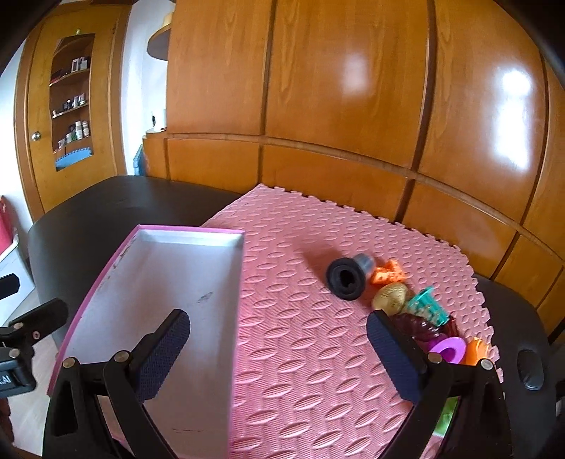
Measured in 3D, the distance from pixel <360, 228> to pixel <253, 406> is 39 centimeters.
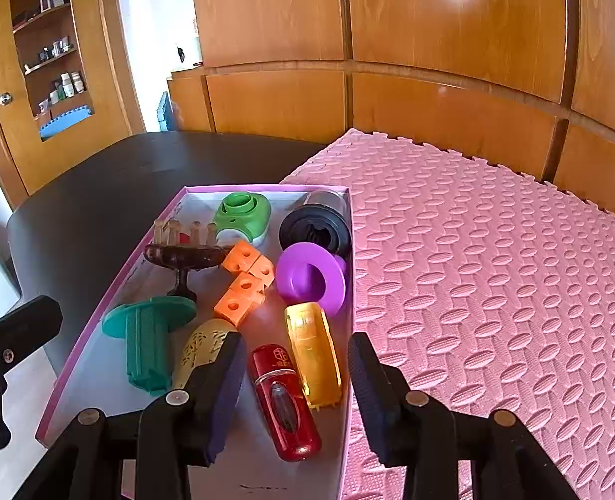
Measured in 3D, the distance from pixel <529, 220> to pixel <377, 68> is 35 centimeters.
